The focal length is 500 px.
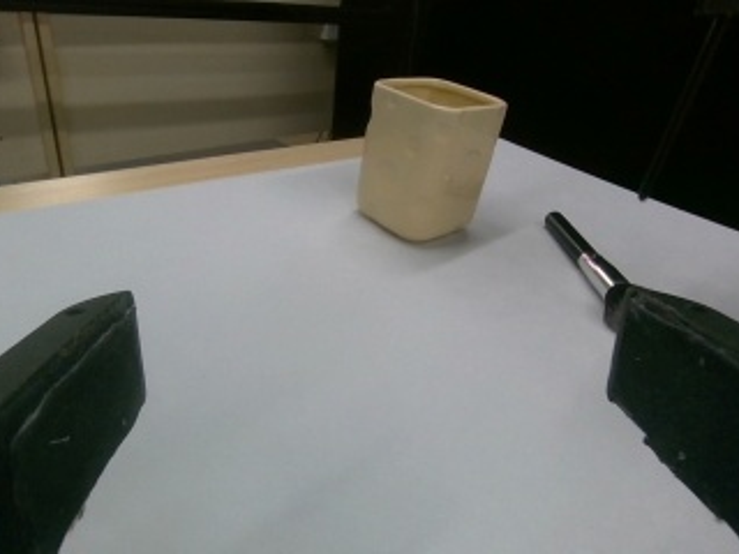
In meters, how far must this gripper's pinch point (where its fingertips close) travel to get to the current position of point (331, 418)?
0.14

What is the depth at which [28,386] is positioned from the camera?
2.30 inches

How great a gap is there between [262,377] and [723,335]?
0.21 m

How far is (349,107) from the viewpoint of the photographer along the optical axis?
1438 mm

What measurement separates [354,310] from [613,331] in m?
0.18

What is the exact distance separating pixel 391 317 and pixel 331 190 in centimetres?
18.8

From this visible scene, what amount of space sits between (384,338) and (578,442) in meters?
0.11

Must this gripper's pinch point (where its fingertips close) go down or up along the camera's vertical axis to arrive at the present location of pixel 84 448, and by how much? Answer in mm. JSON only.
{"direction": "down", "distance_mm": 17}

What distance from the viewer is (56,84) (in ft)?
4.09

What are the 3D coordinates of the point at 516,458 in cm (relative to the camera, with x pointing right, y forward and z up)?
(6.8, 24.2, -8.6)

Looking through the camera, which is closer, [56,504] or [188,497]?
[56,504]

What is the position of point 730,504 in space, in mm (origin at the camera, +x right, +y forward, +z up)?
(50, 73, -31)

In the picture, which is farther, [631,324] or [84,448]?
[631,324]

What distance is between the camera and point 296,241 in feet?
1.24

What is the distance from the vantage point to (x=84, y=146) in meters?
1.38

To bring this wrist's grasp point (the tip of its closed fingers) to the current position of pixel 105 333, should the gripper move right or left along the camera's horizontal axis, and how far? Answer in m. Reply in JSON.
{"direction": "left", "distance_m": 0.041}

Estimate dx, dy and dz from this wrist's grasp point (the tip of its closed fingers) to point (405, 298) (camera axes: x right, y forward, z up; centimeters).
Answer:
(2.3, 22.5, -0.7)

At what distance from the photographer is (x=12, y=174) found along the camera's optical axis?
1.27m

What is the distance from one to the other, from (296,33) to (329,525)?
177.8cm

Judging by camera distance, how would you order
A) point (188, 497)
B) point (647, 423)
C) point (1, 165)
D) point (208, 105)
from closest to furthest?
point (647, 423)
point (188, 497)
point (1, 165)
point (208, 105)

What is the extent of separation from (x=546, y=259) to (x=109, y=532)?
35.8 centimetres

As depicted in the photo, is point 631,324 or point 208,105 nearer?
point 631,324

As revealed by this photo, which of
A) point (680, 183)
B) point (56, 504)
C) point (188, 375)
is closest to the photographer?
point (56, 504)

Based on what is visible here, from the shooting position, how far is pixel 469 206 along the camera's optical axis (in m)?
0.41

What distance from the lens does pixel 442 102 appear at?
424 millimetres

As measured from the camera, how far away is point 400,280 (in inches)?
14.03

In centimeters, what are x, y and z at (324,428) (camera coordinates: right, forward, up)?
(-2.2, 23.6, -7.1)
